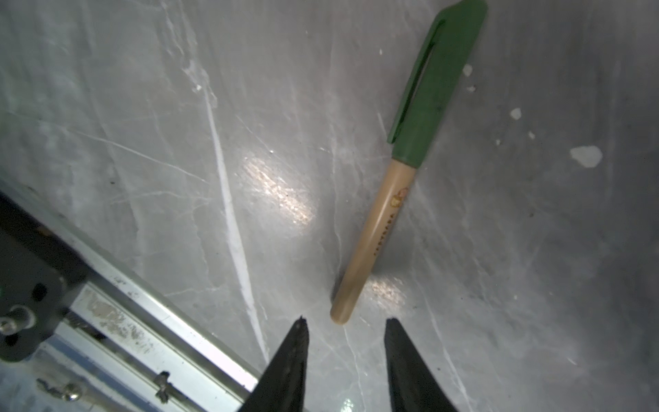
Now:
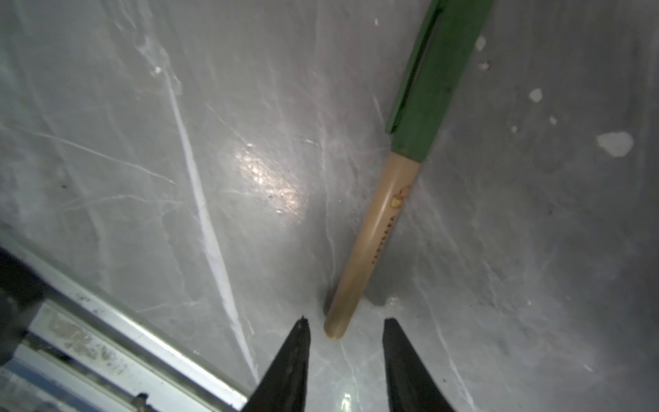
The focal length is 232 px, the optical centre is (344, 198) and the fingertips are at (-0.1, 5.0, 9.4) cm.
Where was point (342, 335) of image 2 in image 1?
[346, 322]
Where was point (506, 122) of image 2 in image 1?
[490, 135]
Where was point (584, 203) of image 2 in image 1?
[561, 207]
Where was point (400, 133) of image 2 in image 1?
[399, 143]
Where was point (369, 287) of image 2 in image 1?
[370, 278]
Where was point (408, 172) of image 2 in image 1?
[406, 176]
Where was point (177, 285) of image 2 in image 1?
[202, 272]
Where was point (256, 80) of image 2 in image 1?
[280, 97]
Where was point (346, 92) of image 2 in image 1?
[354, 108]
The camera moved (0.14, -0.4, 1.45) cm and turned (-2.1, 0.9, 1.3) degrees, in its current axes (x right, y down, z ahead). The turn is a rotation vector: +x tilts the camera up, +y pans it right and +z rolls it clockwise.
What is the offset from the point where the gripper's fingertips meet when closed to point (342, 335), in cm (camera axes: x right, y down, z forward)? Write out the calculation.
Same point in image 1: (346, 322)
Lens distortion: small
Corrected for the turn = (346, 322) rotated by (2.1, -0.9, -1.3) degrees = (345, 311)
Parallax in y = 311 - 335 = -24 px
Pixels from centre = 311 - 198 = 113 px
Depth = (focal length * move down - pixels from centre * move ahead) / parallax = (232 * (-0.4) - 113 * 1.45) / (-24) = (-92.8 - 163.85) / (-24) = -256.65 / (-24) = 10.7 cm
Right of the camera ≈ -0.1 cm
Down from the camera ≈ 5.9 cm
Offset = (right, down, depth) - fingertips = (-0.1, 5.9, 10.7) - (-0.1, 5.0, 9.4) = (0.0, 0.9, 1.3) cm
If I closed now, would that point be between the fingertips? maybe
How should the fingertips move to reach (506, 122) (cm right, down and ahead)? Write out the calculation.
Same point in image 1: (490, 135)
Lens distortion: small
Corrected for the turn = (490, 135) rotated by (2.1, -0.9, -1.3) degrees = (485, 123)
Parallax in x = 485 - 506 = -21 px
Pixels from centre = 485 - 344 = 141 px
Depth = (focal length * move right - pixels from centre * move ahead) / parallax = (232 * 0.14 - 141 * 1.45) / (-21) = (32.48 - 204.45) / (-21) = -171.97 / (-21) = 8.2 cm
Right of the camera ≈ 5.7 cm
Down from the camera ≈ -2.5 cm
Offset = (right, down, depth) - fingertips = (5.7, -2.5, 8.2) - (-0.1, 5.0, 9.4) = (5.8, -7.5, -1.2) cm
If I closed now, would that point be between the fingertips? no
